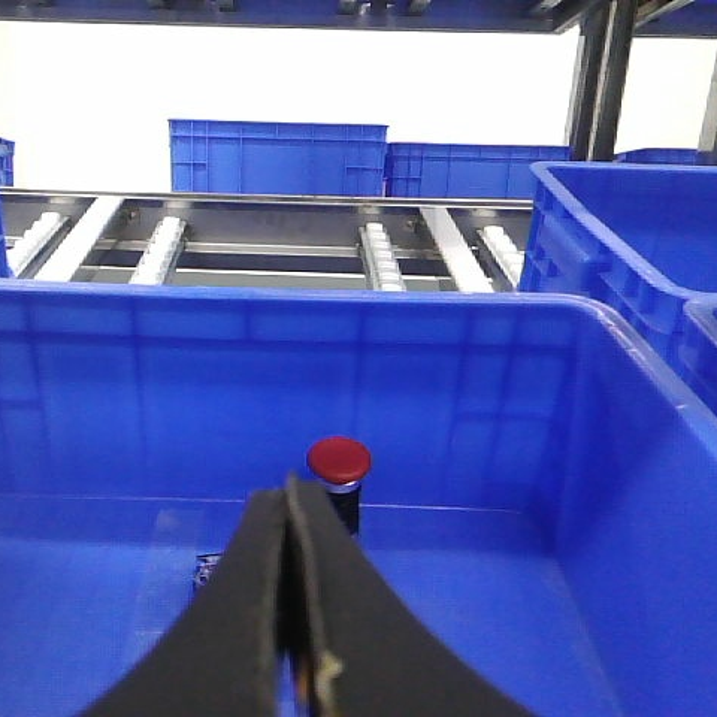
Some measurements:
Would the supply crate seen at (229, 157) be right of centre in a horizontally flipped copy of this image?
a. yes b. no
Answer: a
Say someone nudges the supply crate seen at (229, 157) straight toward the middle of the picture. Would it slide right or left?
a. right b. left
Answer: a
